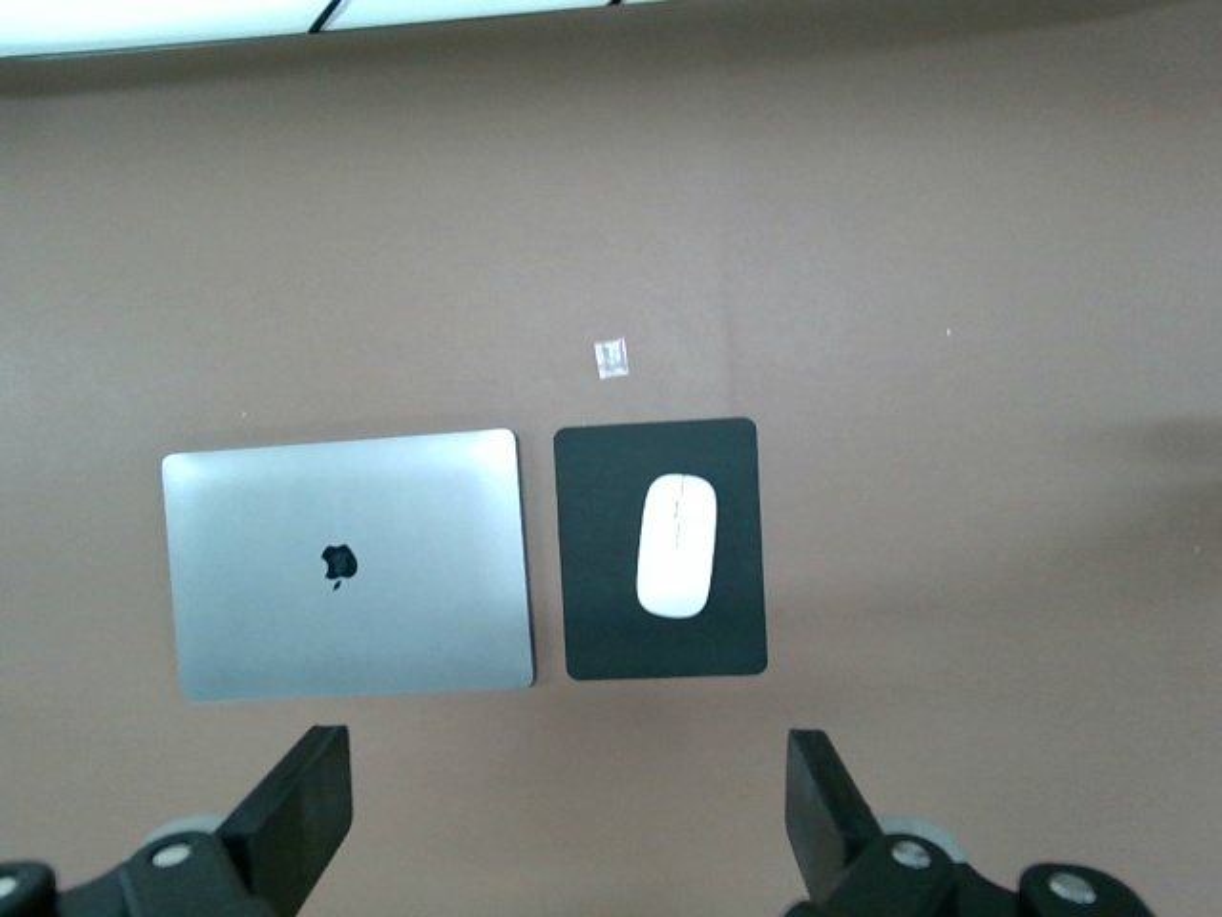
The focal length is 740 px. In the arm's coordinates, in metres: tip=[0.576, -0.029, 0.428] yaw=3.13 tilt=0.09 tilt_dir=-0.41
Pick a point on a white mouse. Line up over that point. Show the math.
White mouse: pixel (680, 501)
Where the gripper would land: (652, 516)
Error right in the picture ≈ 0.023 m
Error up in the picture ≈ 0.012 m
Picture right, in the arm's axes = (cos(yaw), sin(yaw)) = (cos(3.13), sin(3.13)) = (-1.000, 0.012)
Picture up, in the arm's axes = (-sin(yaw), cos(yaw)) = (-0.012, -1.000)
Move = error right · picture right + error up · picture up = 0.023 · (-1.000, 0.012) + 0.012 · (-0.012, -1.000) = (-0.023, -0.012) m
New position = tip + move = (0.576, -0.029) + (-0.023, -0.012) = (0.553, -0.041) m
Distance to move = √((-0.023)² + (-0.012)²) = 0.026 m
Already lined up (within 0.02 m)? 0.026 ≥ 0.02, so no
